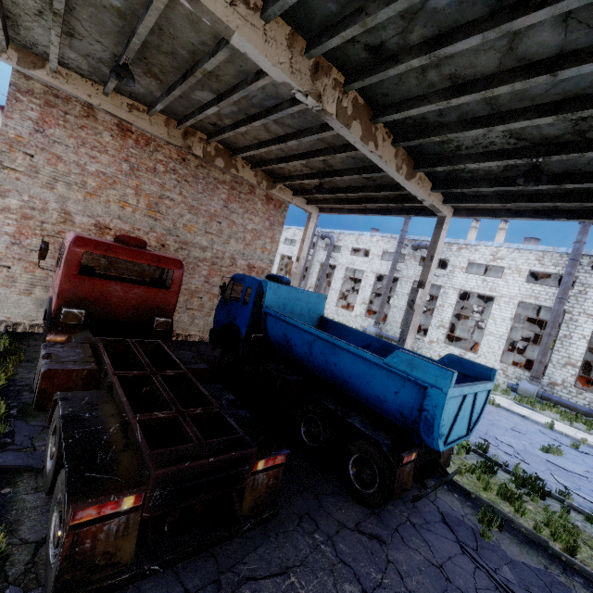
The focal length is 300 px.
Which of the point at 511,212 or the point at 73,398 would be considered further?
the point at 511,212

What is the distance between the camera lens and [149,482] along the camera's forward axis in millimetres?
3273

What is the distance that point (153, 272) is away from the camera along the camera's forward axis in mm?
12000

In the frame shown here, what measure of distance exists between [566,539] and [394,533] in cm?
419

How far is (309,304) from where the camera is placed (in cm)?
1063

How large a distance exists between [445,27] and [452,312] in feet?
85.3

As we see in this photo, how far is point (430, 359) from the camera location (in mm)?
7961

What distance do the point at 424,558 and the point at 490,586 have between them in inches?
42.4

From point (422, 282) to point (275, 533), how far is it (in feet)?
29.0

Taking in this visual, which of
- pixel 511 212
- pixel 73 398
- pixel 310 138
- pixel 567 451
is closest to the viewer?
pixel 73 398

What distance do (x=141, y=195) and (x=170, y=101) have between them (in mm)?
3803

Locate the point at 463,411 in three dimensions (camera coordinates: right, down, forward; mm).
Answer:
(3413, 2354, 6051)

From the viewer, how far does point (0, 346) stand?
8234 millimetres

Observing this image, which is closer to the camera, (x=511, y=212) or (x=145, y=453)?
(x=145, y=453)

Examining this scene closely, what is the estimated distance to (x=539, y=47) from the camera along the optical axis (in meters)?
4.50

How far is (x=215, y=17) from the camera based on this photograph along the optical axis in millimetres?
4496

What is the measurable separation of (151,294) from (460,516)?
935 cm

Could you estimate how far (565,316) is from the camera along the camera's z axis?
842 inches

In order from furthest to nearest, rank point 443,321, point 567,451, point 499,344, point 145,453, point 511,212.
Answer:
point 443,321, point 499,344, point 567,451, point 511,212, point 145,453

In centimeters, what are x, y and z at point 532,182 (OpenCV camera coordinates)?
(530, -255, 666)

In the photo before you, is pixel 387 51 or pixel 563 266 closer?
pixel 387 51

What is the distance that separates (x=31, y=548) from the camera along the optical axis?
3711mm

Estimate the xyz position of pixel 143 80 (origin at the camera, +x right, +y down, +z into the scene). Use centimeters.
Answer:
(-430, -607, 831)
